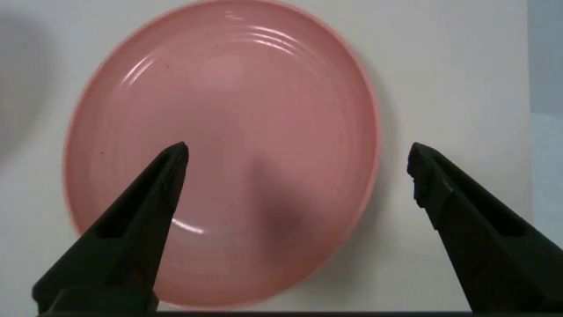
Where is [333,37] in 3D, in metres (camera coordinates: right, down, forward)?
(0.032, -0.070, 0.166)

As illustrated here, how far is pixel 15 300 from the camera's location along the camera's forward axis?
6.68 inches

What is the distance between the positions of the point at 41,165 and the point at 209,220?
0.126 meters

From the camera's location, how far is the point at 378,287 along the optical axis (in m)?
0.141

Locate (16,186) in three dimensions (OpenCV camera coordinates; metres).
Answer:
(-0.173, 0.018, 0.190)

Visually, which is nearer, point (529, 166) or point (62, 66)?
point (529, 166)

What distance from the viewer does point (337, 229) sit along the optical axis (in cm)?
14.3

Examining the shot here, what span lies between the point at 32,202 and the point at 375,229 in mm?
212

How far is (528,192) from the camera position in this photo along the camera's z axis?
144 mm

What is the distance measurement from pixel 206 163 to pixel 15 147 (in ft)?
0.463

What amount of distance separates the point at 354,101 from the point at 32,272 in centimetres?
21.6

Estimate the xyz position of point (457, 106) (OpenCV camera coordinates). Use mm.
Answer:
(100, -29, 159)

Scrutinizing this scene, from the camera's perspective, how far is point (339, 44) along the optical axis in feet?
0.540

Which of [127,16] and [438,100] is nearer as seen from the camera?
[438,100]

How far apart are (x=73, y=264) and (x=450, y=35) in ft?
0.680

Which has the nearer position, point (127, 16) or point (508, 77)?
point (508, 77)

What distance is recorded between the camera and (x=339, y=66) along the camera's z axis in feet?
0.557

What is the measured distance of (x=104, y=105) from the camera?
0.635 ft

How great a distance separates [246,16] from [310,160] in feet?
0.356

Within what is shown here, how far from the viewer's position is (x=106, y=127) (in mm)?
191

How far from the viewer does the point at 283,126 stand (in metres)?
0.171
